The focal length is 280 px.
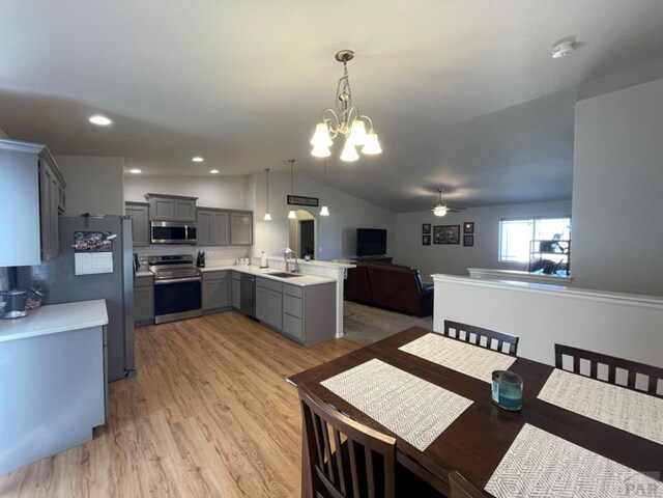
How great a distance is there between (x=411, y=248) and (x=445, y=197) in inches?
97.1

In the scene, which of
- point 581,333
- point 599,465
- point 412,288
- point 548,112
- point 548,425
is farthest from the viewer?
point 412,288

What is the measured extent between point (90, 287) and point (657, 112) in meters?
5.29

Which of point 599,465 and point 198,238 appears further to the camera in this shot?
point 198,238

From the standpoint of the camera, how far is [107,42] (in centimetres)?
165

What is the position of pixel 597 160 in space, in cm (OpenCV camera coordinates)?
(254, -85, 271)

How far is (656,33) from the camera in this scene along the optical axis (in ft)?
6.09

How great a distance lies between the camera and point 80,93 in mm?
2207

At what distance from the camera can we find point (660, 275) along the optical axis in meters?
2.41

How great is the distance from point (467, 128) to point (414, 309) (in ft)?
10.2

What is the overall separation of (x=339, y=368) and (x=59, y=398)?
2032mm

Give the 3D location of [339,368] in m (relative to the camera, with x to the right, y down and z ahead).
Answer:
(0.04, 0.62, 1.47)

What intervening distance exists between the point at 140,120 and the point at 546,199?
8160 millimetres

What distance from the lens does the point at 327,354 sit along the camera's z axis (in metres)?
3.56

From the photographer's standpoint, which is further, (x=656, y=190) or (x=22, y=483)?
(x=656, y=190)

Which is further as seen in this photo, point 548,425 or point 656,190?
point 656,190

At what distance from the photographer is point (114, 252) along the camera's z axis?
2803 mm

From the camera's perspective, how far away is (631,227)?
2537 millimetres

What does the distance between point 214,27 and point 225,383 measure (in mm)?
2919

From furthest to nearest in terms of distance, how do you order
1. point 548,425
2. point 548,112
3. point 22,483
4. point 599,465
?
point 548,112 → point 22,483 → point 548,425 → point 599,465

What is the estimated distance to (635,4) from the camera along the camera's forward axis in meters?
1.57

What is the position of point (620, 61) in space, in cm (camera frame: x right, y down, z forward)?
(222, -144, 218)

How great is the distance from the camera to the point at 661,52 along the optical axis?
208 cm
